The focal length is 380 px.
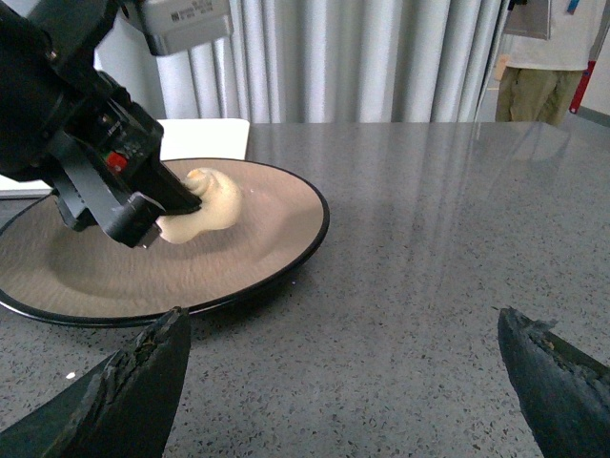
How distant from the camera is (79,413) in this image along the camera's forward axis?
6.4 centimetres

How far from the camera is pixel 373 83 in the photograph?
2.155 ft

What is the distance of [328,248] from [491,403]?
0.168 metres

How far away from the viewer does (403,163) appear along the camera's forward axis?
0.506 m

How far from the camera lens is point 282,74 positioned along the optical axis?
0.633 m

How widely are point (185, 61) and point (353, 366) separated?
1.879ft

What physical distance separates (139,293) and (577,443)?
0.733ft

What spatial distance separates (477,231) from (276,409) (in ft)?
0.833

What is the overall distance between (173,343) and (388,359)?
0.158m

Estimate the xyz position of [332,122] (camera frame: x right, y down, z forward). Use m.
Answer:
(0.048, -0.201, 0.687)

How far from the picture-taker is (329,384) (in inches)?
8.04

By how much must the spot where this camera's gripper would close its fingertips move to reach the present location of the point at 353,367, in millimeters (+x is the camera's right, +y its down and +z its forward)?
(19, 53, 113)

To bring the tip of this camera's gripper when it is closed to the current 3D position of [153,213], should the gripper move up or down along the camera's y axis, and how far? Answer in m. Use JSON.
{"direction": "up", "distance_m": 0.032}

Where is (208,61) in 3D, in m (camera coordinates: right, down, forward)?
(-0.156, -0.277, 0.608)

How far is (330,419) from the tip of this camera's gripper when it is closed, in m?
0.111

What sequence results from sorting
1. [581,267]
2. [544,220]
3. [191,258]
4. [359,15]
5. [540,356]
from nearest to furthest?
[540,356]
[191,258]
[581,267]
[544,220]
[359,15]

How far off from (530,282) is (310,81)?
50.3 cm

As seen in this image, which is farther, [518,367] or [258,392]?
[258,392]

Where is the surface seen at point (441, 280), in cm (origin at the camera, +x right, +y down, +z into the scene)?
(10.3, 3.5, 28.6)

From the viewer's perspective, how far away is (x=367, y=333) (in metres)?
0.237

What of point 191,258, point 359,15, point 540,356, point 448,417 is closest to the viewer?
point 540,356

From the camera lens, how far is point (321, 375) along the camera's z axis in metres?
0.209

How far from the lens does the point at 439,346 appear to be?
8.97 inches

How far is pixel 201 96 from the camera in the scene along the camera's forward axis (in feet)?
2.093

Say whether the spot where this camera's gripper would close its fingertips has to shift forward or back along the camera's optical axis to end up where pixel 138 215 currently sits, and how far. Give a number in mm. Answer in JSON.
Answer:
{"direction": "forward", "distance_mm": 68}

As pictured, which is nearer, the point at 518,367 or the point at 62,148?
the point at 518,367
